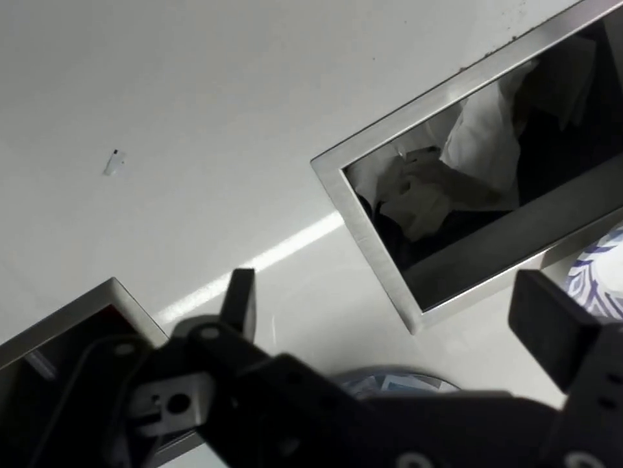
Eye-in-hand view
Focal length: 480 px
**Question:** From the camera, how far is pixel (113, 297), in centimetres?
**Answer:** 38.8 centimetres.

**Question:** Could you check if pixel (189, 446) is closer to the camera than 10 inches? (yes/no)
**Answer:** No.

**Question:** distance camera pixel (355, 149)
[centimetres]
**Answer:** 36.2 centimetres.

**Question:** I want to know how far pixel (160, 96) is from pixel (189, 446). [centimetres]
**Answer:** 33.3 centimetres.

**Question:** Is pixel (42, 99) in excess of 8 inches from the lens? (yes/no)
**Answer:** Yes.

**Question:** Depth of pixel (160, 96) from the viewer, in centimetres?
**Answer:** 33.2 centimetres.

